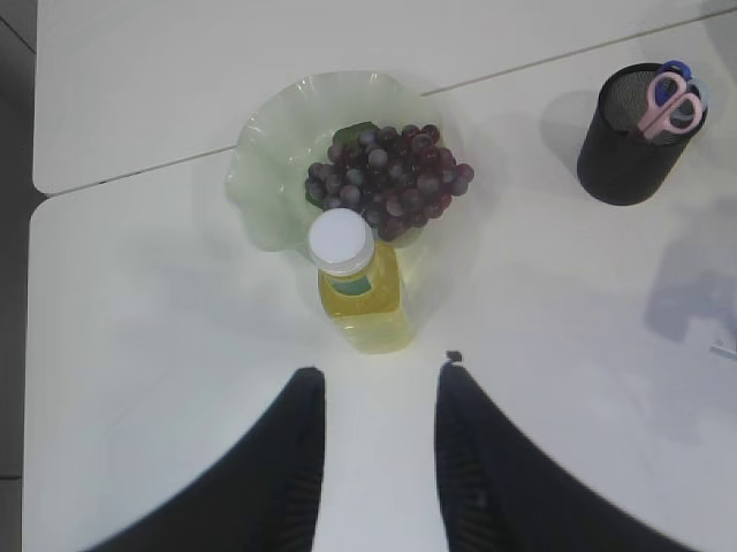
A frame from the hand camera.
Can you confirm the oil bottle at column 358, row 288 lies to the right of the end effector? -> No.
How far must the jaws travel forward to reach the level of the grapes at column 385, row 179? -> 40.9 cm.
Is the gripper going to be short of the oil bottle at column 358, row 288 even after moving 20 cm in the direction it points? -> Yes.
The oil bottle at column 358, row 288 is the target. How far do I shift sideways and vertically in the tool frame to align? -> 1.2 cm to the left, 8.3 cm down.
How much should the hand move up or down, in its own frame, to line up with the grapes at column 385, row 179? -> 4.3 cm down.
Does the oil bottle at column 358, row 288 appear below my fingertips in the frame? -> No.
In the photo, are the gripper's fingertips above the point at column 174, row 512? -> Yes.
